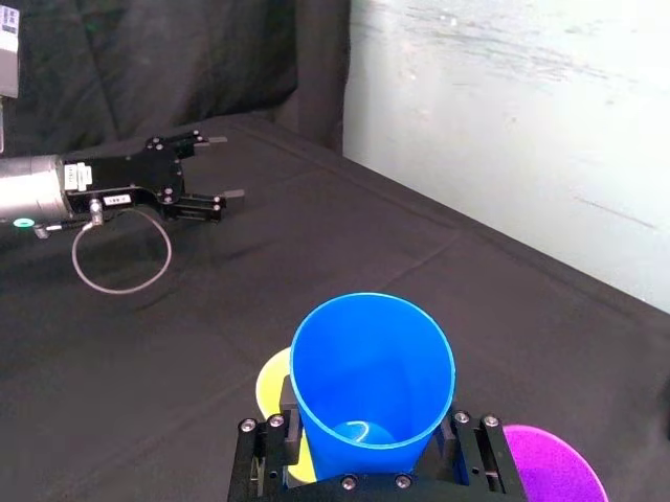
The camera sees the surface at (619, 236) at a depth of 67.6 centimetres.
Of the surface at (421, 110) and the surface at (601, 456), the one in front from the camera's view is the surface at (601, 456).
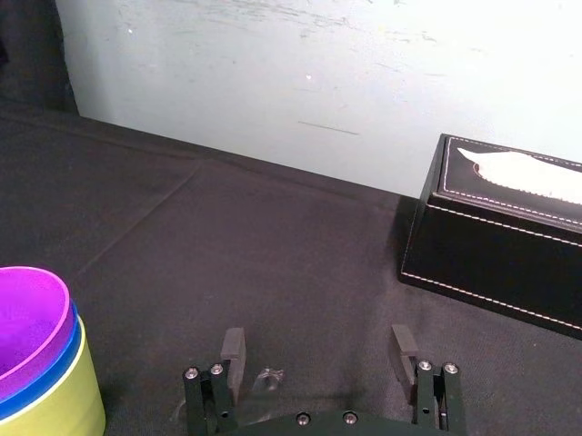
The camera sees the surface at (329, 218) at a depth of 39.5 centimetres.
Of the surface at (257, 173) and the surface at (452, 318), the one in front from the camera's view is the surface at (452, 318).
